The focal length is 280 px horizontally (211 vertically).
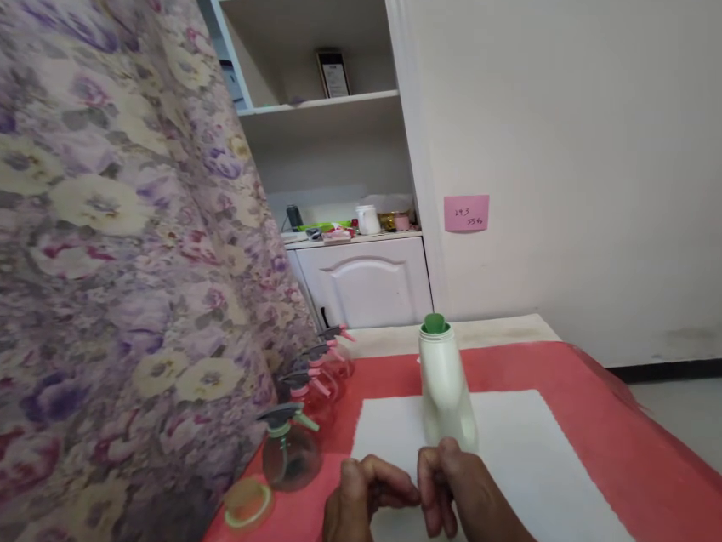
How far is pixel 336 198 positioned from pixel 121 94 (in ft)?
2.799

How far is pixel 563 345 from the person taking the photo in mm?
707

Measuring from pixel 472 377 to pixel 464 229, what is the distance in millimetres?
553

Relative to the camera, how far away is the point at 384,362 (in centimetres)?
78.0

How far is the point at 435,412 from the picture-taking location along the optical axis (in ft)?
1.380

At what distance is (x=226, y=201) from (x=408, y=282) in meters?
0.600

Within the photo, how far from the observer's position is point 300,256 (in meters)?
0.954

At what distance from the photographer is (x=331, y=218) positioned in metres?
1.220

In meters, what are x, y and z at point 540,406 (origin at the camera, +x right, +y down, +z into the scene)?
(0.359, 0.358, 0.516)

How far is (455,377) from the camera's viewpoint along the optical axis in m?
0.426

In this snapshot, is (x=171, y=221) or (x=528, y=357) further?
(x=528, y=357)

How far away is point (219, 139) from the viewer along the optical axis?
2.212ft

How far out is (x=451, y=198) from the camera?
79.4cm

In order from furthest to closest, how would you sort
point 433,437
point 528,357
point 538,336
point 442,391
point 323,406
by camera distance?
1. point 538,336
2. point 528,357
3. point 323,406
4. point 433,437
5. point 442,391

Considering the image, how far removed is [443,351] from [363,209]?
657 mm

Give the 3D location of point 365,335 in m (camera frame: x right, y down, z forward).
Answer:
(0.020, 0.274, 0.911)

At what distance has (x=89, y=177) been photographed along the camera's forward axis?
16.59 inches

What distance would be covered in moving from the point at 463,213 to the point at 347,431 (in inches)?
30.41

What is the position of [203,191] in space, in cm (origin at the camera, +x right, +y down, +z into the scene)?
(-32.6, -22.3, 63.1)

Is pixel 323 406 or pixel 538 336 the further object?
pixel 538 336

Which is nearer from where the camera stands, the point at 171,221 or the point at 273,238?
the point at 171,221

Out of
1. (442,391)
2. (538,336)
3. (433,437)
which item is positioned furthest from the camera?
(538,336)

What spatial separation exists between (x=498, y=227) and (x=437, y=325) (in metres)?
0.542
